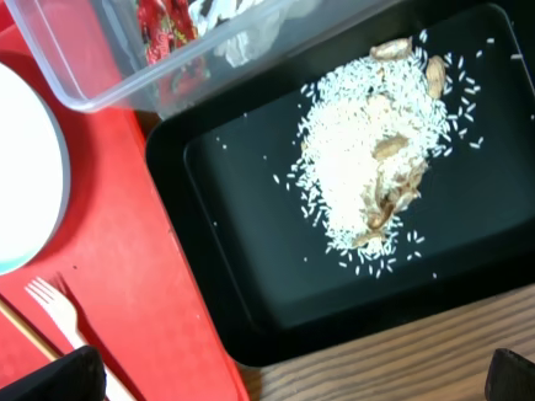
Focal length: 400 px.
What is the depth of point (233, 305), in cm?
30.8
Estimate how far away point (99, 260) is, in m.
0.34
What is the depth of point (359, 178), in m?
0.28
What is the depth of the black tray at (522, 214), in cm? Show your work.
True size ≈ 19.2 cm
Opposite edges: (334, 36), (435, 313)
Apparent size = sqrt((435 - 334)^2 + (313 - 36)^2) = 295 px
Depth = focal length * true size / apparent size = 400 * 19.2 / 295 = 26.0 cm
